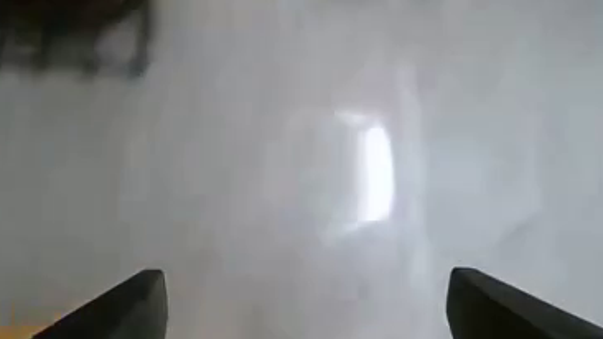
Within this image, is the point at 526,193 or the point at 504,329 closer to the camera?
the point at 504,329

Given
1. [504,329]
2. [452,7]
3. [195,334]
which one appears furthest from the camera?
[452,7]

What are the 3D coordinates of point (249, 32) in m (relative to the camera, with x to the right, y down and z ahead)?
(-0.028, -0.071, 0.284)

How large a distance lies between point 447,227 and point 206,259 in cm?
12.2

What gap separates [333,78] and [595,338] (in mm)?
220

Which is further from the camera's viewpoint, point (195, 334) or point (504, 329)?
point (195, 334)

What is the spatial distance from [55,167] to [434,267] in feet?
0.653

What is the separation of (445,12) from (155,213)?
0.601 feet

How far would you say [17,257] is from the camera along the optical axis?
0.847 ft

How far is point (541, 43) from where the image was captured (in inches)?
11.63

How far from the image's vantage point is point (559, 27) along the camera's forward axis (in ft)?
0.976

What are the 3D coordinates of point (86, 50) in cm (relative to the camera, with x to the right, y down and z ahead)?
(-11.2, -6.2, 27.6)

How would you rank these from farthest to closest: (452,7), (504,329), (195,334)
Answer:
(452,7), (195,334), (504,329)

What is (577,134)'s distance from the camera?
0.290 m

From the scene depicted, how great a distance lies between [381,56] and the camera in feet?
0.944

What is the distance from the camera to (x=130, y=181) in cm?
26.8

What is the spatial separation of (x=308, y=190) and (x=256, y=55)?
75mm

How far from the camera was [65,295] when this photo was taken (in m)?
0.258

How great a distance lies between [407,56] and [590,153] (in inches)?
4.18

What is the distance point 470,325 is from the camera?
3.93 inches

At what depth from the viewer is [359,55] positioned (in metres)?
0.287

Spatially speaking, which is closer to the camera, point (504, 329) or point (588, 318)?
point (504, 329)

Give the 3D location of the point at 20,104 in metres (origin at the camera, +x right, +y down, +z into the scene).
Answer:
(-0.146, -0.034, 0.269)
